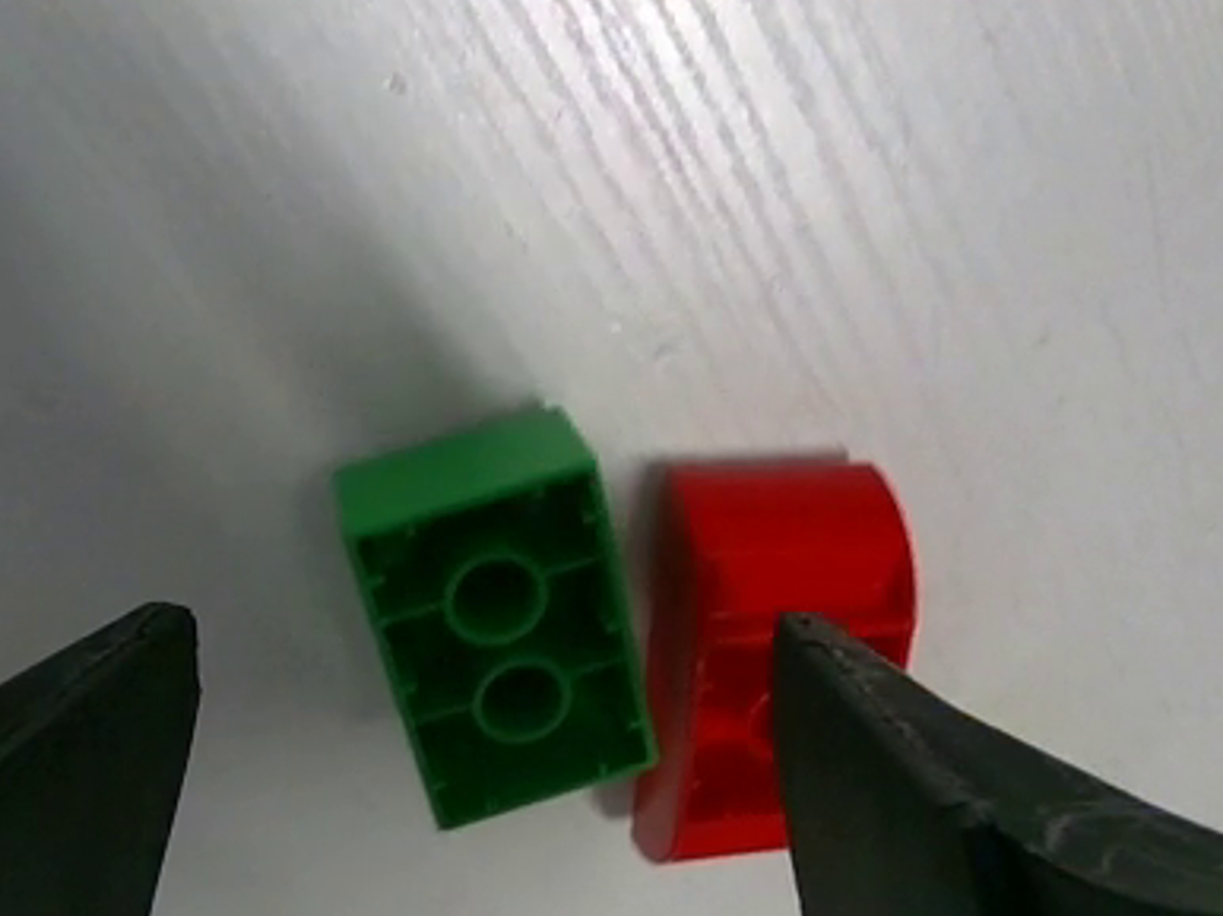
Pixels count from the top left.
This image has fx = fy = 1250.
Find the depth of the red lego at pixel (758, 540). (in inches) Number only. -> 6.6
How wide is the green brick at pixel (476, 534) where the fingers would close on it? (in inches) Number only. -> 1.2
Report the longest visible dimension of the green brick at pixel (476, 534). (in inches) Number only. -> 2.0
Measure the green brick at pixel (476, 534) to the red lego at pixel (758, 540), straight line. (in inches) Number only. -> 1.5
